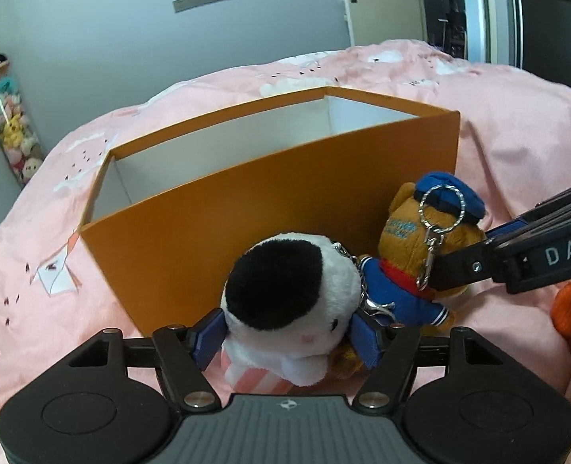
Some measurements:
Operator: Between the spot at 161,45 and the spot at 161,304, how far is it? Give it in cm. Format: JSON
Robot: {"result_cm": 201.9}
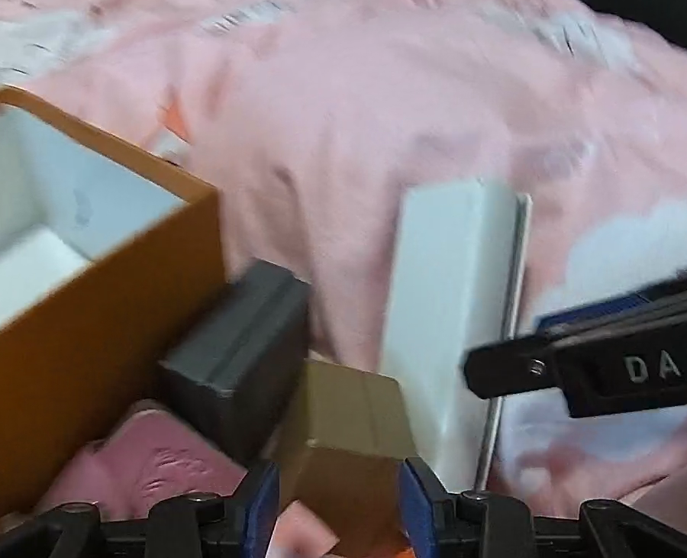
Operator: Between the spot at 686,156 and the spot at 42,452, how far is it? Give it in cm. Format: JSON
Robot: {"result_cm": 32.1}
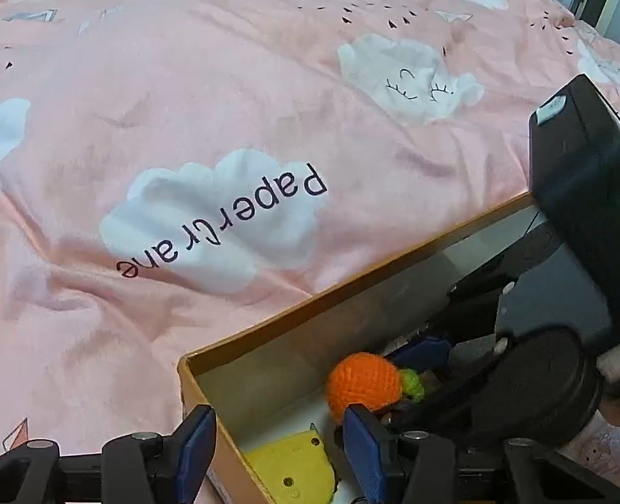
Operator: Between the spot at 565,21 and the spot at 19,423, how far is it? Give it in cm. Format: JSON
Robot: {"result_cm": 117.7}
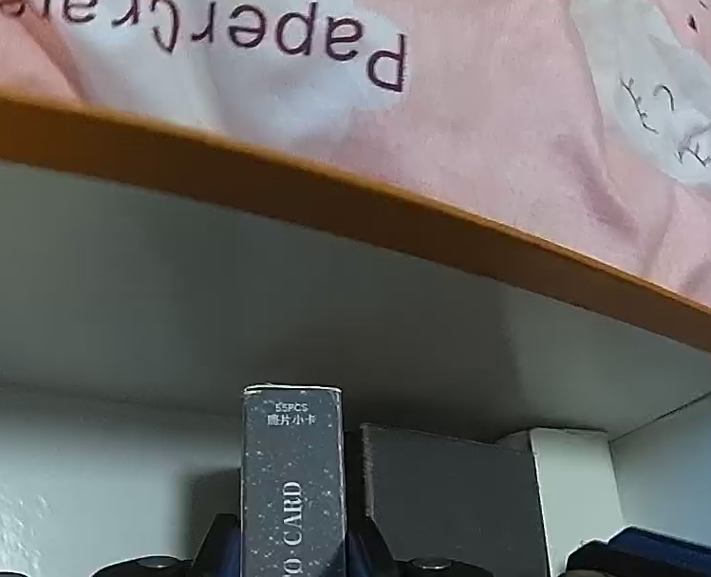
Operator: Between the spot at 10,502 and the spot at 18,427, how far is it? Give it in cm. Format: JSON
Robot: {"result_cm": 2.2}
